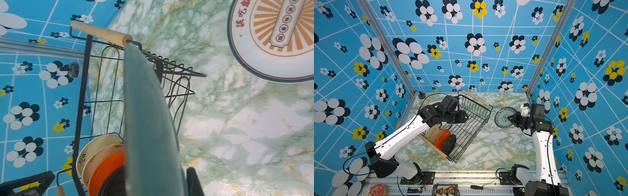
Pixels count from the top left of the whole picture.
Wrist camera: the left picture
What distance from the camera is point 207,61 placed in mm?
347

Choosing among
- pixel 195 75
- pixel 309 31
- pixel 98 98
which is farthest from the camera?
pixel 98 98

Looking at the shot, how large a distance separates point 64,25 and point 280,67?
2.678 ft

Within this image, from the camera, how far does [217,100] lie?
13.17 inches

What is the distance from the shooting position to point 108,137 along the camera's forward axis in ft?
1.876

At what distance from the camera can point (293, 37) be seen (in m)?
0.207

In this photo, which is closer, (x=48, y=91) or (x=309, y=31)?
(x=309, y=31)

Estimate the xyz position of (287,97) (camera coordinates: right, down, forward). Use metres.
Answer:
(0.206, -0.001, 0.240)

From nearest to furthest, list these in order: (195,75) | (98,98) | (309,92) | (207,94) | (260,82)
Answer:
1. (309,92)
2. (260,82)
3. (195,75)
4. (207,94)
5. (98,98)

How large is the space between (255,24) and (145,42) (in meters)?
0.334

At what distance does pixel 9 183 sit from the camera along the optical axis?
30.4cm

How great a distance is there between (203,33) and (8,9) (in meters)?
0.700

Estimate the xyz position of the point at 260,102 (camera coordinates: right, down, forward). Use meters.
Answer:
(0.180, 0.007, 0.271)

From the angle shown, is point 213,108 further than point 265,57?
Yes

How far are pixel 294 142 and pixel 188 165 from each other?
229 mm

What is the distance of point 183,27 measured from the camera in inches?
15.55

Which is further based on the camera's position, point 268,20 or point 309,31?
point 268,20

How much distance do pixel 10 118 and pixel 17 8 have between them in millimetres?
412

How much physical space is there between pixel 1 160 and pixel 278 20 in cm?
97.2

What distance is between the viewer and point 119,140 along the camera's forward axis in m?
0.572

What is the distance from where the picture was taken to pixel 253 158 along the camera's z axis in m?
0.285

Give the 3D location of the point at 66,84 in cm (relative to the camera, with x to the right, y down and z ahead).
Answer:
(-46.5, -7.2, 90.6)

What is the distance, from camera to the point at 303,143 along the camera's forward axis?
0.229 m
